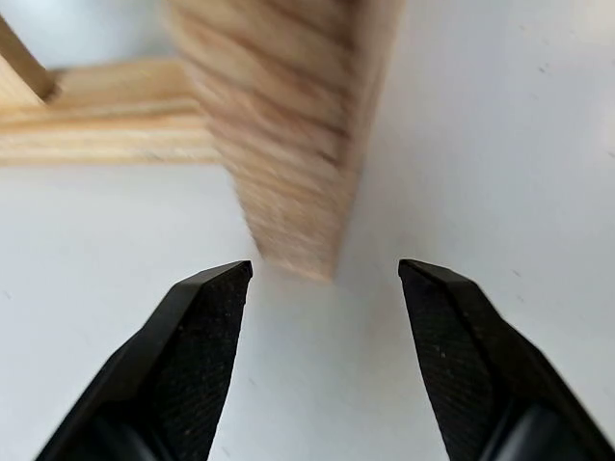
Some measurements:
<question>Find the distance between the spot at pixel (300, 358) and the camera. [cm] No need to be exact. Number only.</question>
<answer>9</answer>
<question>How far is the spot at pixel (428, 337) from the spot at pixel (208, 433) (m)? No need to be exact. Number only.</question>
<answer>0.06</answer>
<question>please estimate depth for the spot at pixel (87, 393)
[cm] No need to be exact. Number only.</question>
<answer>5</answer>
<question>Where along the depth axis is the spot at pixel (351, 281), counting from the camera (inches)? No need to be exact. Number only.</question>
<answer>4</answer>
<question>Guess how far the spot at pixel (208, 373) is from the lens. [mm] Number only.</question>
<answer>68</answer>
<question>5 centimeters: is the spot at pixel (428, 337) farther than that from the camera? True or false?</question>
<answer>True.</answer>
